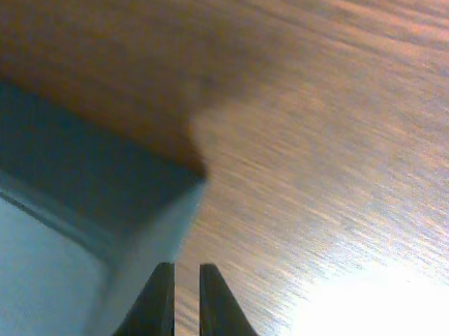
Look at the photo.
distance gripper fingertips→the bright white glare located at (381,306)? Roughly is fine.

4 inches

